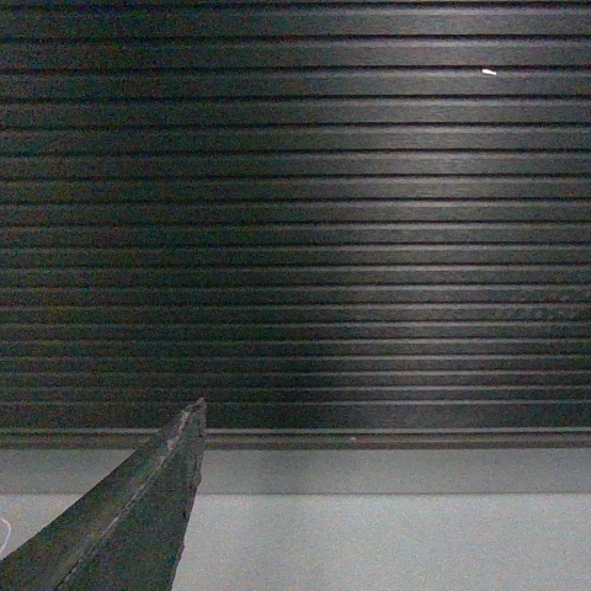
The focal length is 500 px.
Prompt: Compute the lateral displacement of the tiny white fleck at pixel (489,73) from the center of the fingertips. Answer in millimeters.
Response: It's 95 mm to the right.

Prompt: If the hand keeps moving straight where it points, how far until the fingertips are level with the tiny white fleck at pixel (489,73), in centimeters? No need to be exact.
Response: Around 37 cm to go.

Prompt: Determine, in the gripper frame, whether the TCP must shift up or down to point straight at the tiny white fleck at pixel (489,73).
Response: Move up.

